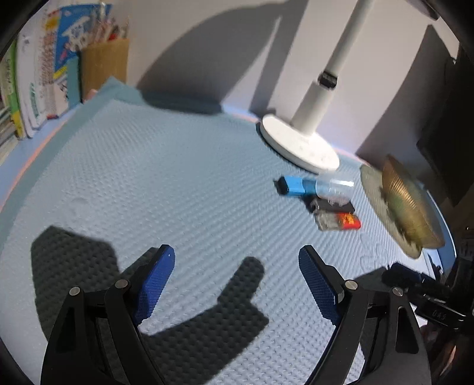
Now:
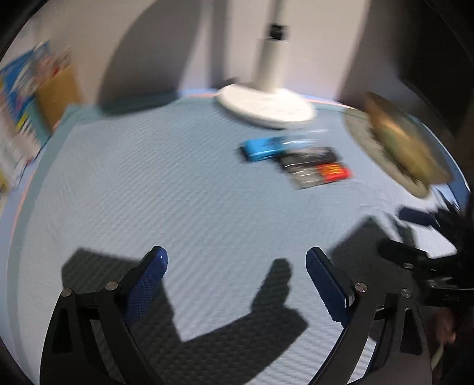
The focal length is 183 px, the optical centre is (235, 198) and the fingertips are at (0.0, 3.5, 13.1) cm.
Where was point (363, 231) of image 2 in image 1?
[363, 275]
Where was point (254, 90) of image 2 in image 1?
[293, 128]
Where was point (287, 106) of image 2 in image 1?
[318, 151]
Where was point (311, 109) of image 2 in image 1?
[337, 159]
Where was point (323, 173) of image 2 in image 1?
[340, 221]
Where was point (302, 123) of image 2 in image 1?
[329, 171]
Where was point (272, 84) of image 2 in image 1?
[311, 127]
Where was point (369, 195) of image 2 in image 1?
[372, 248]
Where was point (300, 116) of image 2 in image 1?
[327, 163]
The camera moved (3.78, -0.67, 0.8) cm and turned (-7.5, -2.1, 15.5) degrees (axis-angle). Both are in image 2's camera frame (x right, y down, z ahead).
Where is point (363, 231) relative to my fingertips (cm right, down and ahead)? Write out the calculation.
Same point in image 1: (363, 275)
Lens distortion: too large to triangulate
Depth by eye ≈ 14.9 cm
Right of the camera ≈ 13.0 cm
Down from the camera ≈ 3.3 cm
From the fingertips = (right, down, depth) - fingertips = (13.0, 3.3, 14.9) - (0.0, 3.5, 13.1) = (13.0, -0.2, 1.8) cm
Is that point where the fingertips would close? no
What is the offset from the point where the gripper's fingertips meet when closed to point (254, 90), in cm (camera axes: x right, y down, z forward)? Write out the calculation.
Same point in image 1: (293, 128)
Lens distortion: large, but it has little effect on this depth
Corrected for the turn = (293, 128) rotated by (7.5, 2.1, -15.5) degrees = (279, 83)
Shift in x = 279 - 254 = 25 px
Pixels from centre = 279 - 235 = 44 px
Depth = (focal length × move right - pixels from centre × move ahead) / shift = (183 × 3.78 - 44 × 0.8) / 25 = (691.74 - 35.2) / 25 = 656.54 / 25 = 26.3 cm
Right of the camera ≈ 3.2 cm
Down from the camera ≈ -17.8 cm
From the fingertips = (right, down, depth) - fingertips = (3.2, -17.8, 26.3) - (0.0, 3.5, 13.1) = (3.2, -21.3, 13.2) cm
Is that point where the fingertips would close? no
